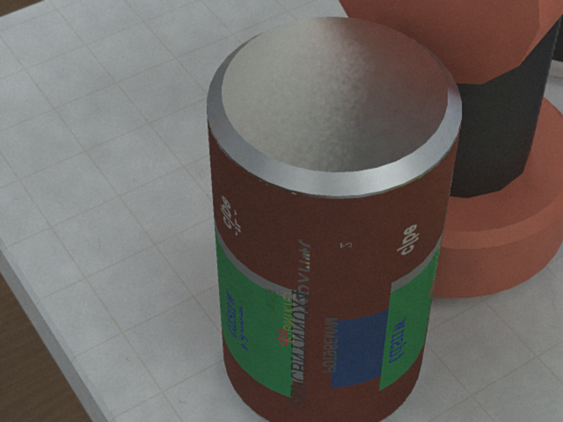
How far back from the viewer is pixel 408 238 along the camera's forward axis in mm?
300

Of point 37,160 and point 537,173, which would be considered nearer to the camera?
point 537,173

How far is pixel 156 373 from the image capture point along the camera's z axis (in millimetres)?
384

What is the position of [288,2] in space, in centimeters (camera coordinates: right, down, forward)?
(0.3, -9.2, 51.1)

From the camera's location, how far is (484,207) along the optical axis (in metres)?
0.386

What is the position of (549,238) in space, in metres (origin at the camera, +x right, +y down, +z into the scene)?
(0.091, 0.009, 0.394)

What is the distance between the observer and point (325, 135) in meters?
0.286

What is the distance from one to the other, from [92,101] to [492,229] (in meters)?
0.178

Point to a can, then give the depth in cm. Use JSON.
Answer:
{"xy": [329, 214], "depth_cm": 28.3}

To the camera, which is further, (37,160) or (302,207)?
(37,160)

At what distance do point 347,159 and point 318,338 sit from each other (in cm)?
6.5

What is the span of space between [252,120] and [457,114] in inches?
2.07

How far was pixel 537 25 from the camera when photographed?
0.302m

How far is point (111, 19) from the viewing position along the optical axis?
1.651 ft

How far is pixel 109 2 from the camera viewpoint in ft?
1.677

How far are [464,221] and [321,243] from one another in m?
0.103

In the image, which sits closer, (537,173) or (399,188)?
(399,188)

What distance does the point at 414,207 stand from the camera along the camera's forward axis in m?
0.291
